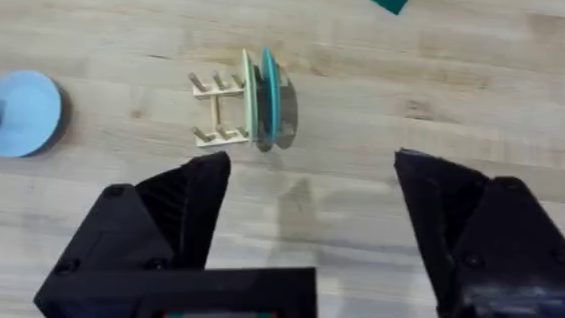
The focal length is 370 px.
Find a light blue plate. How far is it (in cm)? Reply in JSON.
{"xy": [22, 94], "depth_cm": 48.8}
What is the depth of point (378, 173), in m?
0.487
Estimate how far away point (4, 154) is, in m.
0.468
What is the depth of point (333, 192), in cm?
48.0
